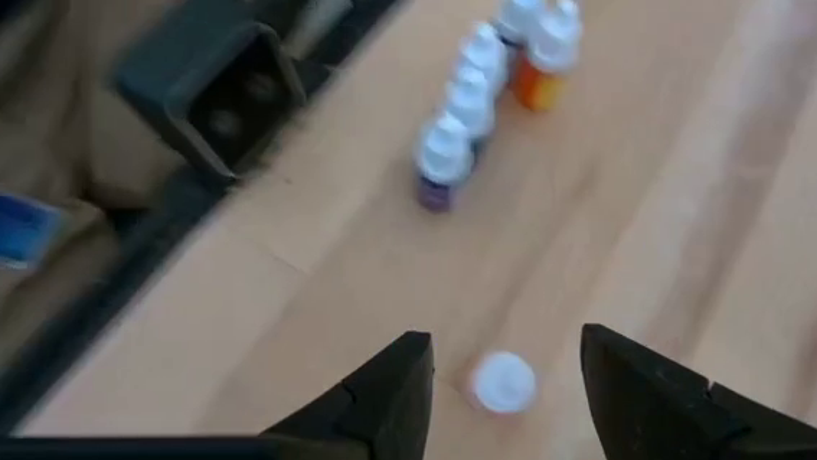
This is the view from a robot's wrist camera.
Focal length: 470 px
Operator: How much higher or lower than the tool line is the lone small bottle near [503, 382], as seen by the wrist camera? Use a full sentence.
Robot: The vertical component of the lone small bottle near [503, 382]'s offset from the gripper axis, in the wrist image, is 0.026 metres down.
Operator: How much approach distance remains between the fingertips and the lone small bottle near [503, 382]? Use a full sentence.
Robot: The along-axis distance from the fingertips to the lone small bottle near [503, 382] works out to 0.020 metres.
